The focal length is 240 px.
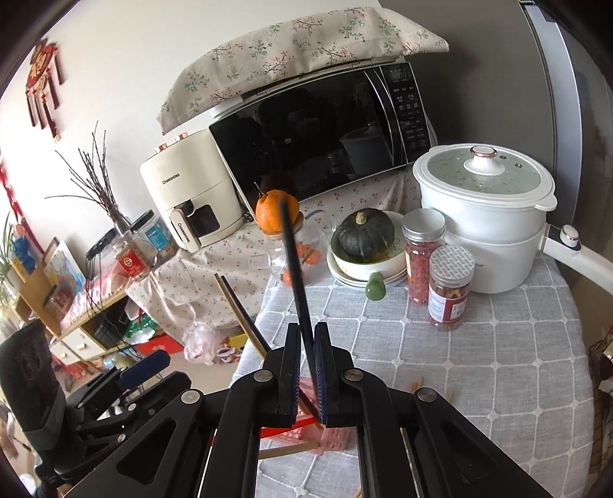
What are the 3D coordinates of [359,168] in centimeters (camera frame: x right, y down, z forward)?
(11.2, -22.0, 47.1)

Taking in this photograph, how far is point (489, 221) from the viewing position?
0.697 ft

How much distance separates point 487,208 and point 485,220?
1.8 centimetres

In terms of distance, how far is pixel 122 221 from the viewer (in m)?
0.681

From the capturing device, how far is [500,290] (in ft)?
0.897

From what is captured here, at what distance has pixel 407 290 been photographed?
372 millimetres

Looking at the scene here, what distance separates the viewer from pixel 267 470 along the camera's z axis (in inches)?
8.99

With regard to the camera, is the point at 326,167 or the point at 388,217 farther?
the point at 326,167

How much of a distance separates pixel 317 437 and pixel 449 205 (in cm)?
29.1

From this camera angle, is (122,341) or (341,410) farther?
(122,341)

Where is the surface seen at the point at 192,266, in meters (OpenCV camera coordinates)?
(-0.317, -0.010, 0.595)

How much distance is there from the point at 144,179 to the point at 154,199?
0.215 ft

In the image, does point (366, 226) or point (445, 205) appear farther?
point (366, 226)

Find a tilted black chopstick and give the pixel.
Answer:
(293, 264)

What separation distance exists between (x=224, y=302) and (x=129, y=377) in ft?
1.740

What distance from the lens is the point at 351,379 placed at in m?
0.076

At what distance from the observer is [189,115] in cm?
30.7

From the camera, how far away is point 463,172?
0.845 feet
